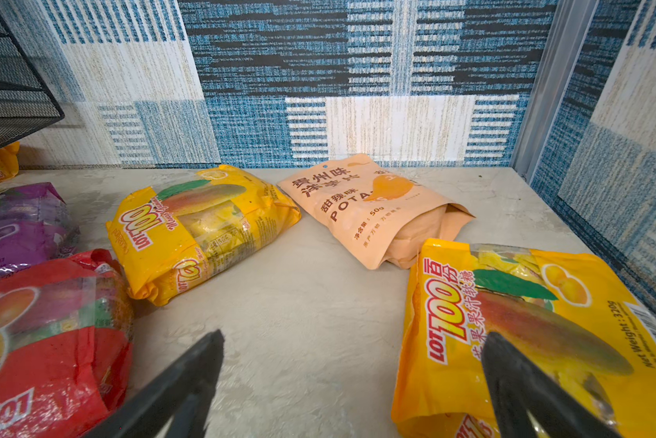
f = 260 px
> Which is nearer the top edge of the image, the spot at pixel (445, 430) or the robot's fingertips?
the robot's fingertips
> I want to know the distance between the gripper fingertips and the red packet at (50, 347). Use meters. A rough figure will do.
about 0.20 meters
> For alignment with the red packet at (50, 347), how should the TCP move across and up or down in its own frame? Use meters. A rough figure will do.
left by 0.18 meters, down by 0.06 meters
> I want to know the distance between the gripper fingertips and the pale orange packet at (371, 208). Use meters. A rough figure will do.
about 0.19 meters
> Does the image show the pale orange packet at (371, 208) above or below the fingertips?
above
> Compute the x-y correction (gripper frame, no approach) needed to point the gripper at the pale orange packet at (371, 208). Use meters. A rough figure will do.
right by 0.02 meters, down by 0.04 meters
